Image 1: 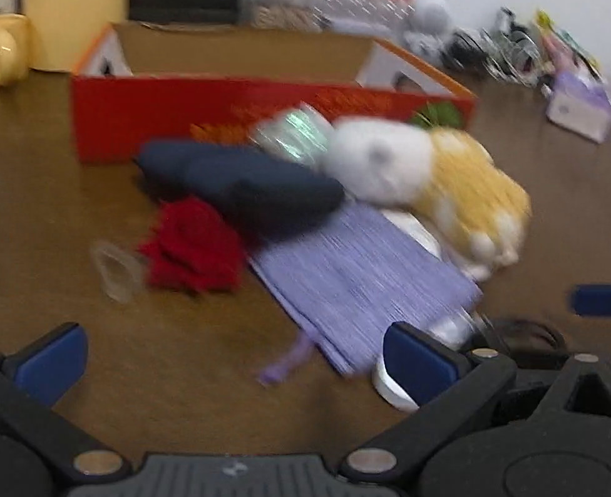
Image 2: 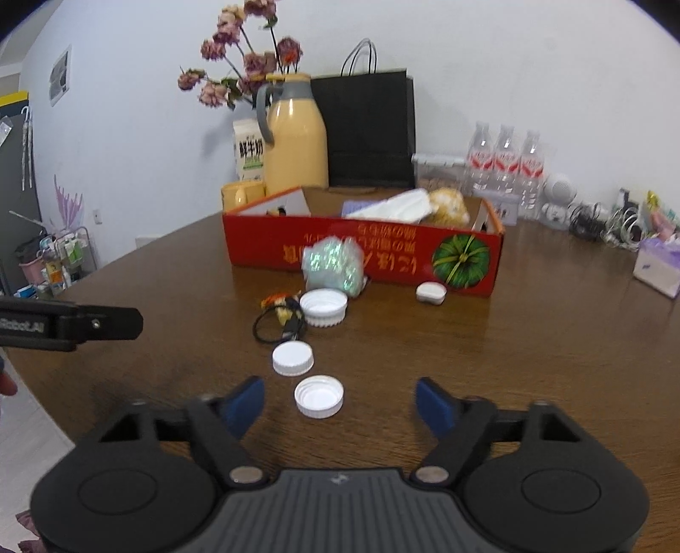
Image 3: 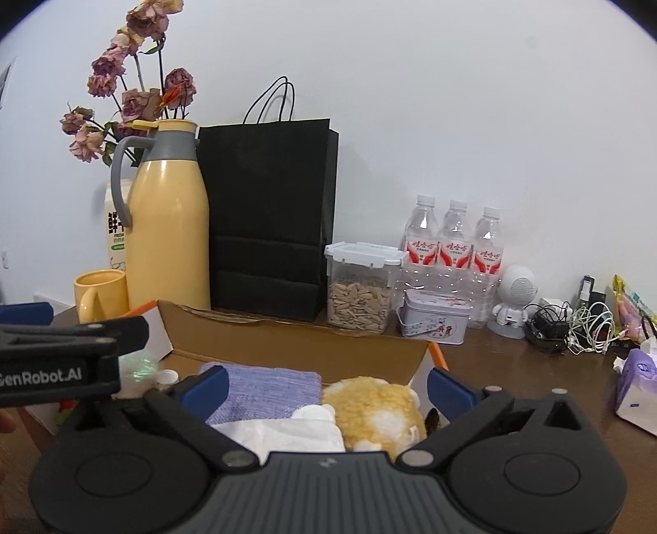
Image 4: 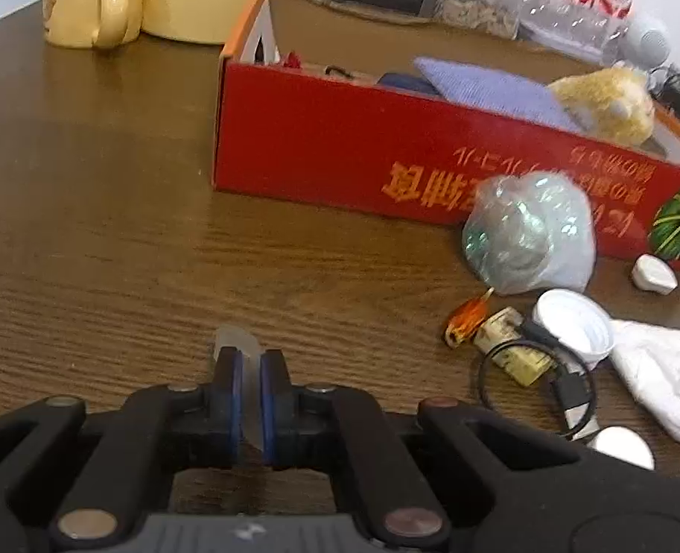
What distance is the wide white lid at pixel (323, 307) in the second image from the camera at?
Estimated at 0.268 m.
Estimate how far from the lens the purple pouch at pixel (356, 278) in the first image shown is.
The purple pouch at pixel (356, 278) in the first image shown sits about 0.238 m away.
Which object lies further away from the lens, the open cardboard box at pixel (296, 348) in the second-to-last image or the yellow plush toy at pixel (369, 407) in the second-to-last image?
That's the open cardboard box.
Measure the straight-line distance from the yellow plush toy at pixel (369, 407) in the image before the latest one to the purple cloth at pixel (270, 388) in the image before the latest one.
My estimate is 0.080 m.
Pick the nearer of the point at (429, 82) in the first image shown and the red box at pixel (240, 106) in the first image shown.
The red box at pixel (240, 106) in the first image shown, I think.
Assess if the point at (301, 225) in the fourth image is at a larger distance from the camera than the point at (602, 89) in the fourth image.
No.
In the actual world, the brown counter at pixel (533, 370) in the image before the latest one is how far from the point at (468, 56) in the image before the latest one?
Around 0.587 m, point to point.
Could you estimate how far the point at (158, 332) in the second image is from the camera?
0.267 m, roughly.
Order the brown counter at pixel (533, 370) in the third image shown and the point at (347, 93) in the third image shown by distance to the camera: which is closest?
The brown counter at pixel (533, 370) in the third image shown.
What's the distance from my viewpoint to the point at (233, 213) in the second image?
I'd estimate 0.365 m.
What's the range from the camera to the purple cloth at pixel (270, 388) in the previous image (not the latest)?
Maybe 0.211 m.
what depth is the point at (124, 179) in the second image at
Somewhere near 1.097 m.
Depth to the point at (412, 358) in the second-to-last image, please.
Approximately 0.304 m.
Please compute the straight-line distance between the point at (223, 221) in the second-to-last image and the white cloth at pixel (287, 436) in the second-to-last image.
Close to 0.426 m.
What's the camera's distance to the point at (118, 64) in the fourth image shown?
It's about 0.400 m away.
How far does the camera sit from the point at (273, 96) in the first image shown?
I'd estimate 0.321 m.
